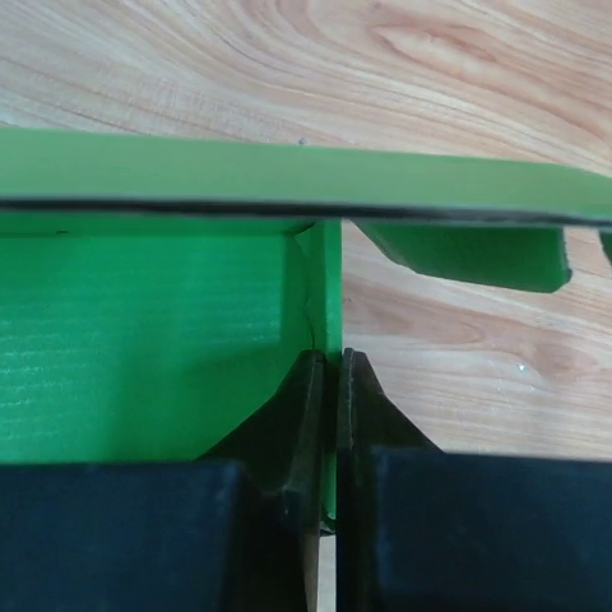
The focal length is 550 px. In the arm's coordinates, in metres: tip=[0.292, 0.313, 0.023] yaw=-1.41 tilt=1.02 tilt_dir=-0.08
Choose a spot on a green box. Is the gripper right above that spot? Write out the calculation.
Green box: pixel (69, 287)
Going straight down, the gripper lands at: (293, 368)
Error right in the image ≈ -0.060 m
Error up in the image ≈ 0.021 m
Image right, in the arm's axes = (cos(yaw), sin(yaw)) = (cos(-1.41), sin(-1.41)) = (0.160, -0.987)
Image up, in the arm's axes = (-sin(yaw), cos(yaw)) = (0.987, 0.160)
Move = error right * image right + error up * image up = -0.060 * (0.160, -0.987) + 0.021 * (0.987, 0.160) = (0.011, 0.063) m
Target = tip + move = (0.292, 0.313) + (0.011, 0.063) = (0.303, 0.376) m
Distance to move = sqrt(0.011^2 + 0.063^2) = 0.064 m
Lined up (within 0.02 m)? 0.064 >= 0.02, so no
